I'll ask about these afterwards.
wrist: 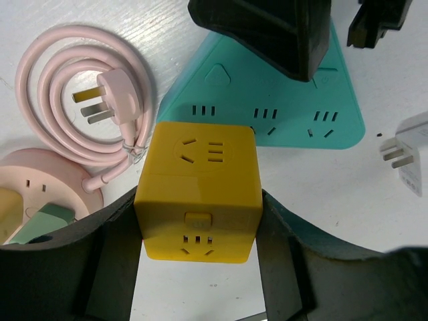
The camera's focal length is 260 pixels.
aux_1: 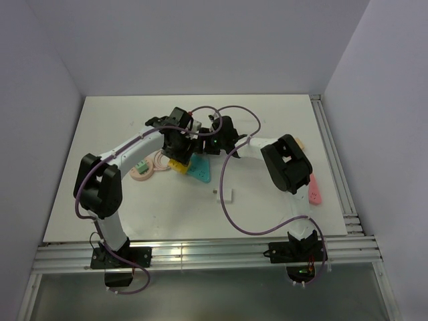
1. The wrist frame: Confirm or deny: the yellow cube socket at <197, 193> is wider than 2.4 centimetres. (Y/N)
Y
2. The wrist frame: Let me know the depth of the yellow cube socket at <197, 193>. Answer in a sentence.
The range from the camera to the yellow cube socket at <197, 193> is 11.9 centimetres.
